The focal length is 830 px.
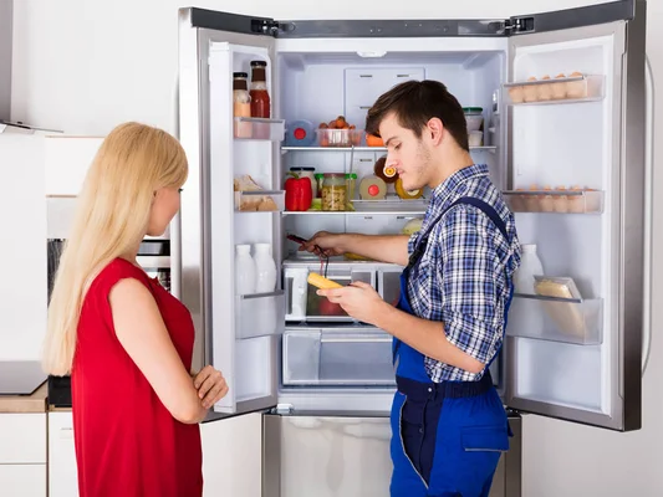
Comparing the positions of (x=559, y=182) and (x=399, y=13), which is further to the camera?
(x=399, y=13)

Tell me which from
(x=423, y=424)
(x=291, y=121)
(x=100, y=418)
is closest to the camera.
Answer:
(x=100, y=418)

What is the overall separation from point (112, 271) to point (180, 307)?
0.20m

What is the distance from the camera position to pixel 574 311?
2446mm

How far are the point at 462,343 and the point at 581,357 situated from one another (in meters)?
0.88

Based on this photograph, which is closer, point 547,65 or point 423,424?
point 423,424

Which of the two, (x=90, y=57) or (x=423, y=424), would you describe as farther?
(x=90, y=57)

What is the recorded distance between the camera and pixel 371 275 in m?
2.85

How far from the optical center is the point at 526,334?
253 cm

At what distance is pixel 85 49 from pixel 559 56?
1.77m

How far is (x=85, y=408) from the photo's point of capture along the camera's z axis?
1.59 meters

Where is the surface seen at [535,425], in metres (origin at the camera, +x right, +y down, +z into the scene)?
(0.81, 0.70, 3.31)

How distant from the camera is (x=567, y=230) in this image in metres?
2.58

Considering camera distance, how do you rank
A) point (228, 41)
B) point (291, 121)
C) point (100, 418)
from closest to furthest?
point (100, 418)
point (228, 41)
point (291, 121)

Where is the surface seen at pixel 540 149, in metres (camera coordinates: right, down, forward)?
(0.65, -0.31, 2.60)

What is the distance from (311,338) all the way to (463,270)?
3.69ft

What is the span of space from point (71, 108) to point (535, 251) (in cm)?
182

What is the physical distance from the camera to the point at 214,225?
2.37m

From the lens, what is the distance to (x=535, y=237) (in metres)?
2.67

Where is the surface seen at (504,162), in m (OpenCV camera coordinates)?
(0.54, -0.27, 2.59)

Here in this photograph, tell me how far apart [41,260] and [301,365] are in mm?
1129

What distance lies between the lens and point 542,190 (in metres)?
2.47

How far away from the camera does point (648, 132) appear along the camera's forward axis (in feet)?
10.1
